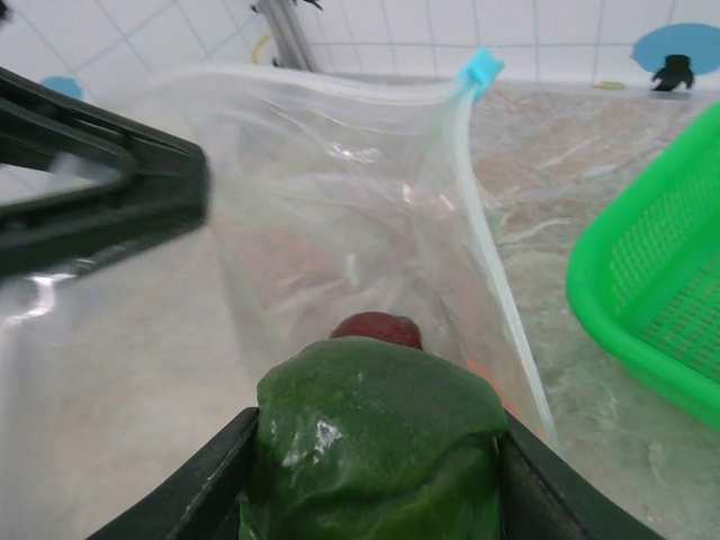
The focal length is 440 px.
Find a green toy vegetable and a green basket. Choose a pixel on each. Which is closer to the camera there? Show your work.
Green toy vegetable: at (376, 449), depth ≈ 7.3 cm
Green basket: at (644, 270), depth ≈ 33.0 cm
Comparison: 7.3 < 33.0
Answer: green toy vegetable
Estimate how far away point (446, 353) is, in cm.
37.1
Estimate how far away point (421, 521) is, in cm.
7.0
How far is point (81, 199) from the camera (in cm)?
8.0
